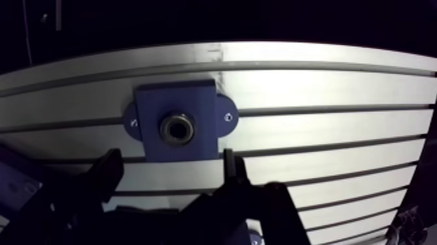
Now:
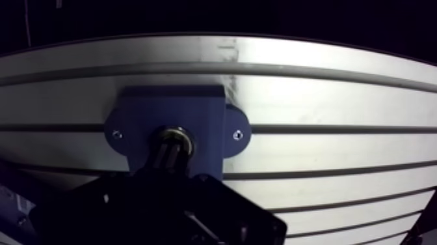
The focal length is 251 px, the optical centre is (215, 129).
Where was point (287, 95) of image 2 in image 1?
[265, 84]
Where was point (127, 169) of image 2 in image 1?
[143, 154]
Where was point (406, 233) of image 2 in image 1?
[396, 210]
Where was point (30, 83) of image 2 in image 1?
[57, 87]
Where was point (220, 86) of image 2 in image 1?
[212, 80]
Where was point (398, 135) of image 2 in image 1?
[367, 113]
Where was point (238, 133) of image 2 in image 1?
[228, 115]
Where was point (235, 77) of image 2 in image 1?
[222, 72]
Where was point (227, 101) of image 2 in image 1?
[217, 91]
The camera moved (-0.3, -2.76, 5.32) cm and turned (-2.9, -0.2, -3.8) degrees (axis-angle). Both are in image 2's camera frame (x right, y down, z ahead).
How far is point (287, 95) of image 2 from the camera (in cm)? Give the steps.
In image 1: (265, 84)
Lens distortion: small
Corrected for the turn = (265, 84) rotated by (2.9, 0.2, 3.8) degrees = (270, 74)
Shift in y = 74 - 95 = -21 px
Pixels from centre = 74 - 129 = -55 px
Depth = (focal length × move down - pixels from centre × move ahead) / shift = (251 × (-2.76) - (-55) × 5.32) / (-21) = (-692.76 - (-292.6)) / (-21) = -400.16 / (-21) = 19.1 cm
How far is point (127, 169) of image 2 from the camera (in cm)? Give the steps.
In image 1: (143, 154)
Lens distortion: too large to triangulate
Depth by eye ≈ 22.1 cm
